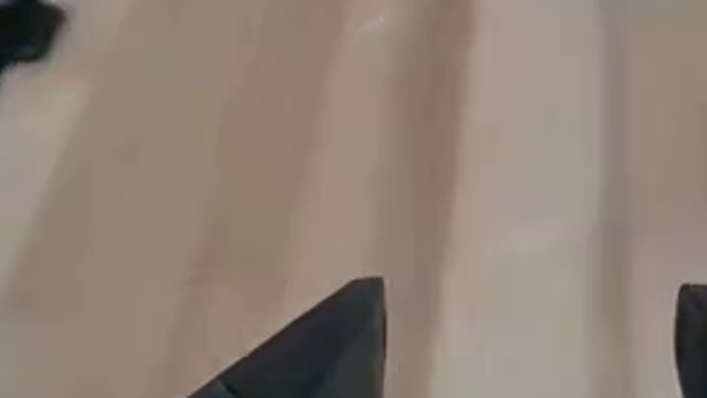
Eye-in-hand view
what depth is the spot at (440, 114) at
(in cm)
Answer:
23.5cm, roughly.
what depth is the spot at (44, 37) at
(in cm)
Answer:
31.5cm, roughly.
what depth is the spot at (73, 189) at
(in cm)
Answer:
26.9cm, roughly.
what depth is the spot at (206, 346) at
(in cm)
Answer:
21.9cm, roughly.
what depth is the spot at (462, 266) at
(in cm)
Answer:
20.5cm, roughly.
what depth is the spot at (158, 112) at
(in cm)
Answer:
27.7cm, roughly.
